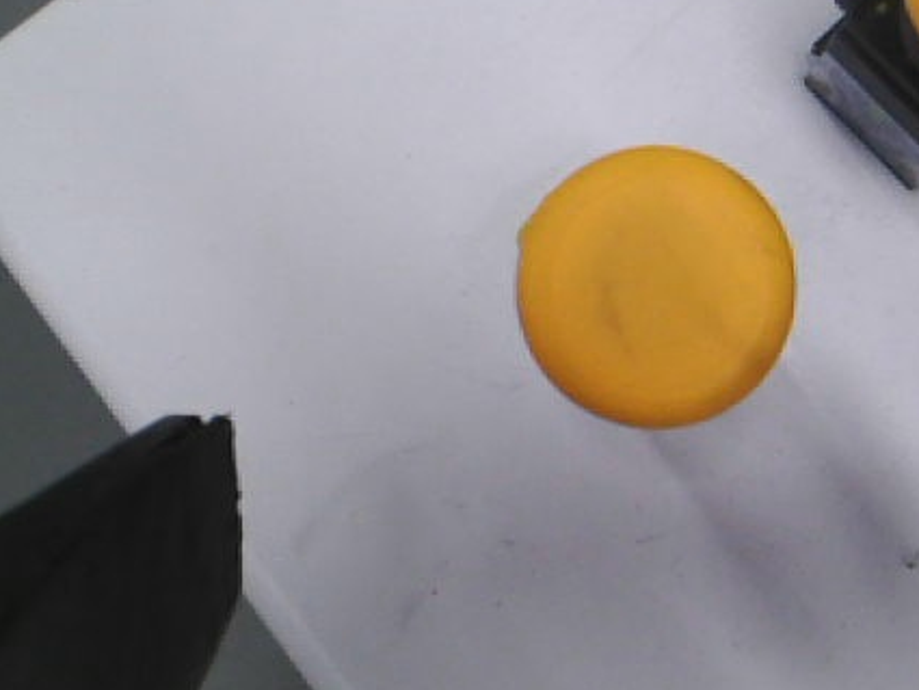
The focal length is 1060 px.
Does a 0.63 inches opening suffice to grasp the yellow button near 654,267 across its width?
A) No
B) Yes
A
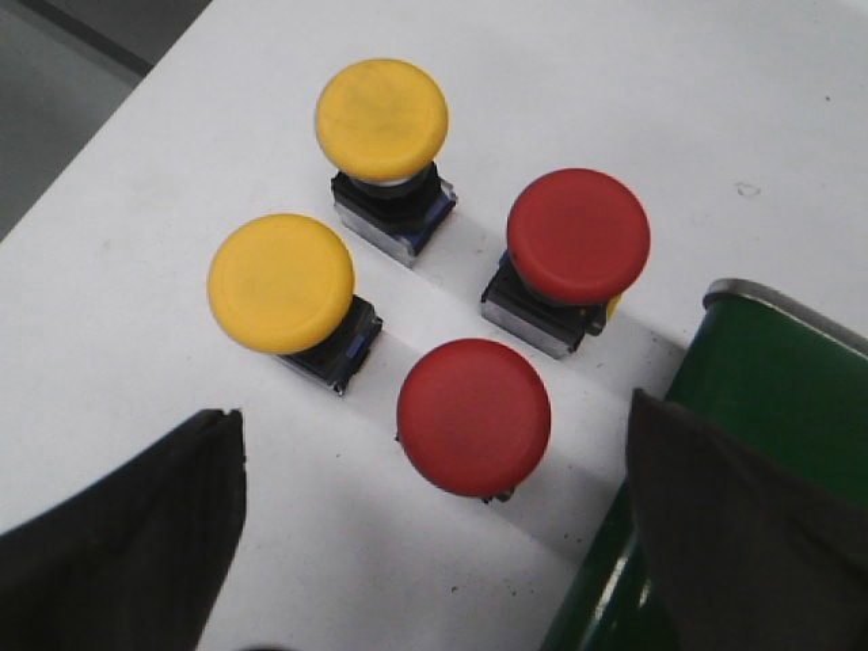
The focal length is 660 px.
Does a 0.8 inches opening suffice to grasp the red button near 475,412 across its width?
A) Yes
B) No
B
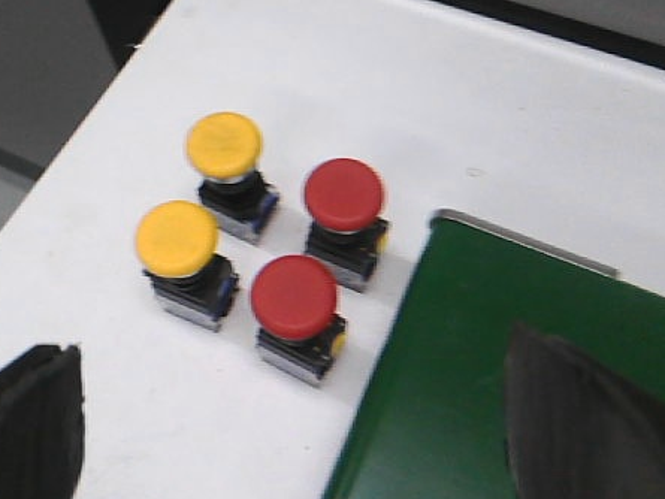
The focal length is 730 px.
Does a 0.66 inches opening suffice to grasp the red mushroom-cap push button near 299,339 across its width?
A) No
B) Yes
A
